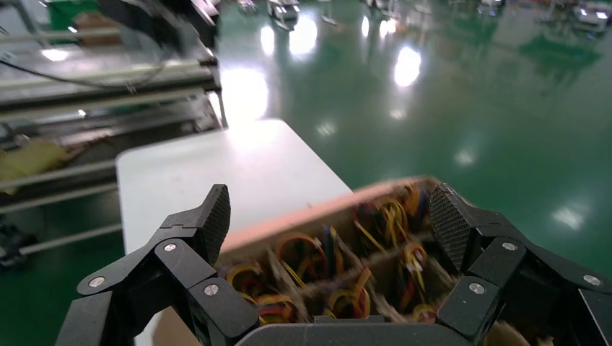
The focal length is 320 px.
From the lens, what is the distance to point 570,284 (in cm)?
8.4

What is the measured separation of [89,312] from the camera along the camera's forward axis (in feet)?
0.243

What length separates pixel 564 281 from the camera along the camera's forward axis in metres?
0.085

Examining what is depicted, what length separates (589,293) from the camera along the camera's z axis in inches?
3.11

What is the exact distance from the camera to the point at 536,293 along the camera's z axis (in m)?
0.090

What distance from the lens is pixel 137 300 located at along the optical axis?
0.090 m

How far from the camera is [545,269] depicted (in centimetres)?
9.0
